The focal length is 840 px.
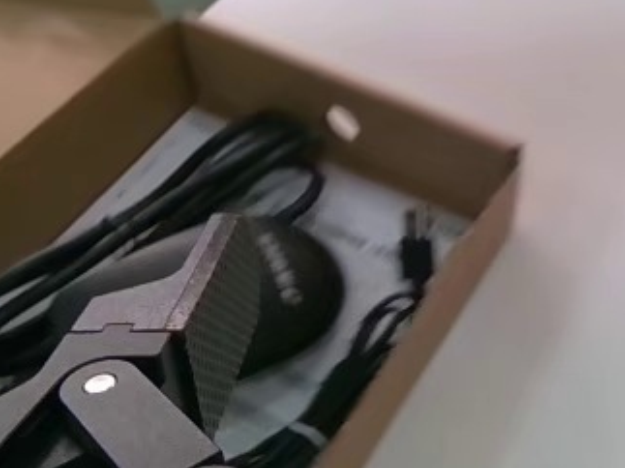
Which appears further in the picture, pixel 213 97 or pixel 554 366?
pixel 213 97

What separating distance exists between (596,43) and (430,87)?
98mm

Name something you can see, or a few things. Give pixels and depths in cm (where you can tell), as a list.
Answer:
- mouse [291,283]: 33.5 cm
- box wall [461,157]: 34.7 cm
- cable [146,221]

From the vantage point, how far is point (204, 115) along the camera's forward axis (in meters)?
0.43

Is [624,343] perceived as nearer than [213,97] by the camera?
Yes

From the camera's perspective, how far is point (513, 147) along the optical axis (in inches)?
12.88

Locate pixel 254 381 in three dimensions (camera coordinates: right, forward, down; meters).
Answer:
(-0.021, 0.340, 0.057)

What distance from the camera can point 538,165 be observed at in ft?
1.29

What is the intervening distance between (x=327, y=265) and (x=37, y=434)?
0.784 feet

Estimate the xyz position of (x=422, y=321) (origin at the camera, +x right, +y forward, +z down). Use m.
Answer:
(0.040, 0.305, 0.032)

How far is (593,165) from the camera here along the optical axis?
15.31 inches

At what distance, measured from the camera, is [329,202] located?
390 mm

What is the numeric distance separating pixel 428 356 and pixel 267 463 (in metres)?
0.07

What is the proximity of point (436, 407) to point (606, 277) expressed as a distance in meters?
0.10

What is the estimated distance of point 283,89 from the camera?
0.39 metres

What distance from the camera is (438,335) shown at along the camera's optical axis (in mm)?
335

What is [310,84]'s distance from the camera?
37.6 cm
